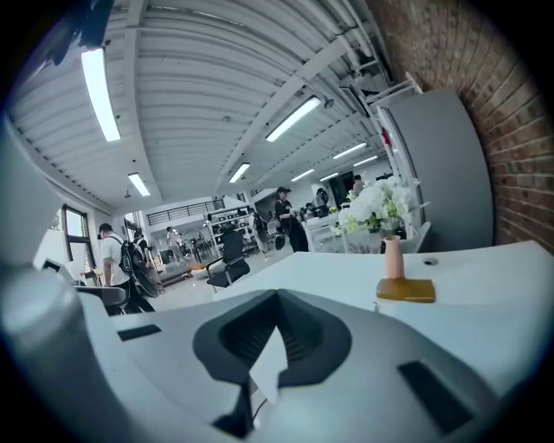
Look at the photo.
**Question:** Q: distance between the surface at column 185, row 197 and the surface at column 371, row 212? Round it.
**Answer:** ~523 cm

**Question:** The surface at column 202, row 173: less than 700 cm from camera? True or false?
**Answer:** true

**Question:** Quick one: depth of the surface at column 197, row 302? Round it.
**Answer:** ~187 cm

